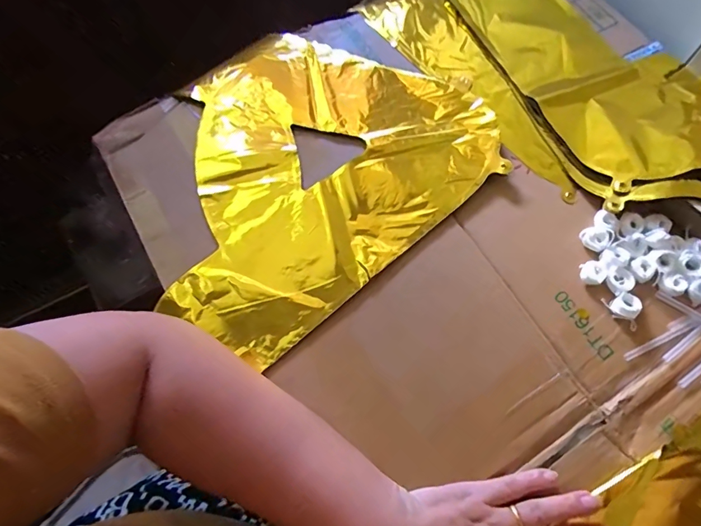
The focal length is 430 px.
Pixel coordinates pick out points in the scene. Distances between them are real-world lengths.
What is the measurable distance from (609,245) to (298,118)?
323 mm

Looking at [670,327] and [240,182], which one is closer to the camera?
[670,327]

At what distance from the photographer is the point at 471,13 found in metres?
0.485

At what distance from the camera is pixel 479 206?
386mm

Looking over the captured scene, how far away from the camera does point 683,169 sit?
36.1cm

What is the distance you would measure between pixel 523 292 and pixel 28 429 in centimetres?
33.4

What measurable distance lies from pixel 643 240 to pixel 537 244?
91 millimetres

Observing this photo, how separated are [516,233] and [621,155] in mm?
131

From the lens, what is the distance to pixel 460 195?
38.7 cm

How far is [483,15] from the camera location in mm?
484

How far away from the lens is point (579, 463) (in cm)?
30.8

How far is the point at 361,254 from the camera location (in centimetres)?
38.0

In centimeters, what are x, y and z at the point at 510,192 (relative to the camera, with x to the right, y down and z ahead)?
(15.1, -6.7, 39.0)

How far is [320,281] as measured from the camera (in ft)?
1.235

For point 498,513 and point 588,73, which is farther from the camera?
point 588,73

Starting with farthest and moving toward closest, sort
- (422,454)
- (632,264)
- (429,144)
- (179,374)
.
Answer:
1. (429,144)
2. (632,264)
3. (422,454)
4. (179,374)

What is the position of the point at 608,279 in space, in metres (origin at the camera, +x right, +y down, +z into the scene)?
(0.221, 0.014, 0.347)

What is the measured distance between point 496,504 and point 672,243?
265 millimetres

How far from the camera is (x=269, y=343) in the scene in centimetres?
35.7

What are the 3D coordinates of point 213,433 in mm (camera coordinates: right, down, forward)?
(-80, 100, 259)

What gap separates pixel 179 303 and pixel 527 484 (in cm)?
31.0

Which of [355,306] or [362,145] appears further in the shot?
[362,145]

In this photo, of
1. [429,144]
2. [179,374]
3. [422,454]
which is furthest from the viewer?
[429,144]
